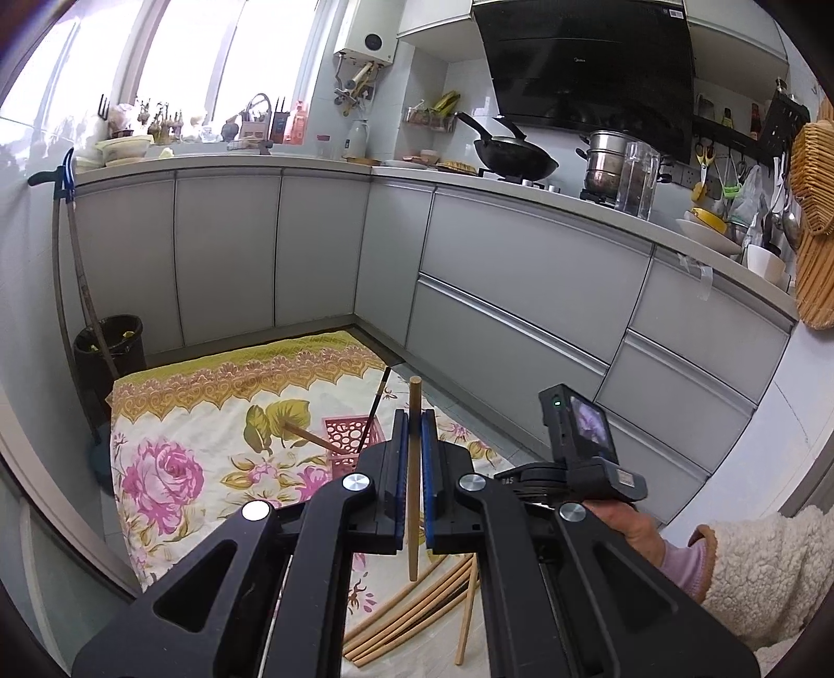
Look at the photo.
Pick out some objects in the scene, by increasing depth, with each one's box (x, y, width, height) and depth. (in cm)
1. clear glass pitcher: [616, 141, 45, 79], 59.9 cm
2. black wok: [456, 112, 103, 69], 95.5 cm

